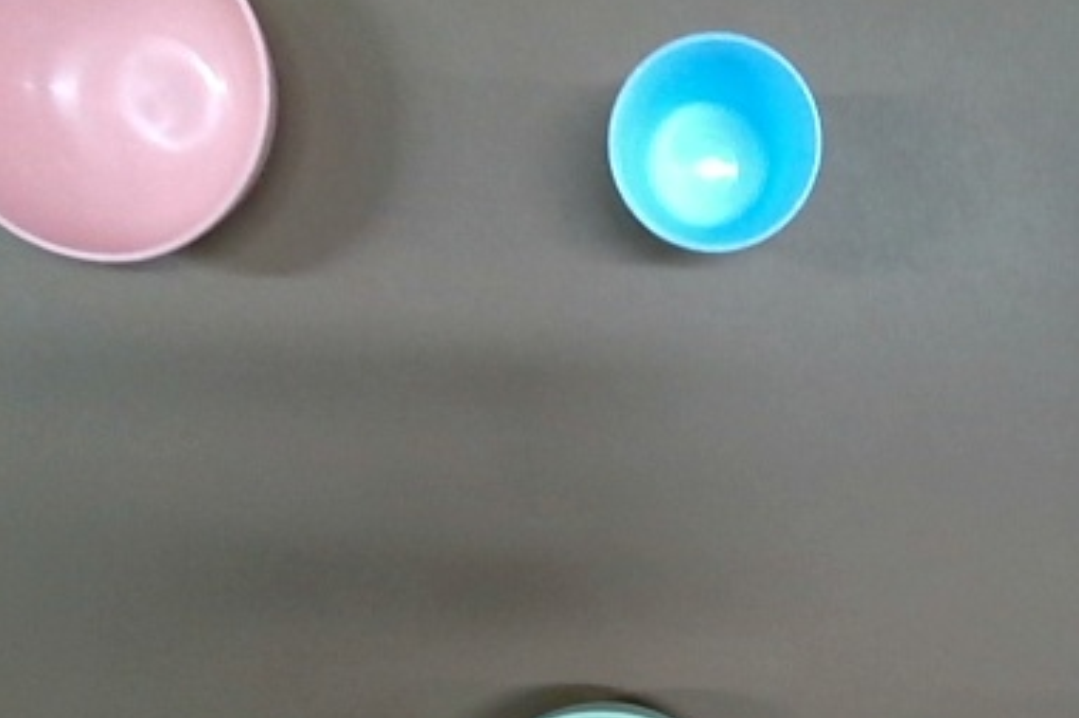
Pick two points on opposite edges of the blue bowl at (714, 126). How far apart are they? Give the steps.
Real size ≈ 8.2 cm
Edges: (609, 141), (819, 141)
Size in the image = 819 − 609 = 210 px
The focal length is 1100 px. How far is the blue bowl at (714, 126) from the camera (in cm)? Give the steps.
Depth = focal length × real size / size in the image = 1100 × 8.2 / 210 = 43.0 cm
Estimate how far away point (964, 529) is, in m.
0.51
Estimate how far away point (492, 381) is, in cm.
49.1
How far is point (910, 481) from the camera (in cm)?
50.1
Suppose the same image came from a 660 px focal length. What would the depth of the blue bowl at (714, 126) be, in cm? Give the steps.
Depth = focal length × real size / size in the image = 660 × 8.2 / 210 = 25.8 cm
